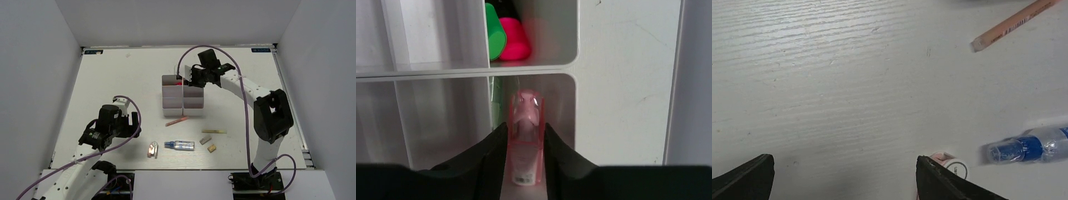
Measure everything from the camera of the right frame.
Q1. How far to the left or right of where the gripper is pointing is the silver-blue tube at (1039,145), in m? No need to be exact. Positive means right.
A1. 0.17

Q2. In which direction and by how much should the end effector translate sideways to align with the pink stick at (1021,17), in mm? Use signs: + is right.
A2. 150

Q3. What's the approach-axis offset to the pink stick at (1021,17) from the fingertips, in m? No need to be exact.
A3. 0.14

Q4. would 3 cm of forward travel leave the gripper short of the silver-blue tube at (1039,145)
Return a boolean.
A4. true

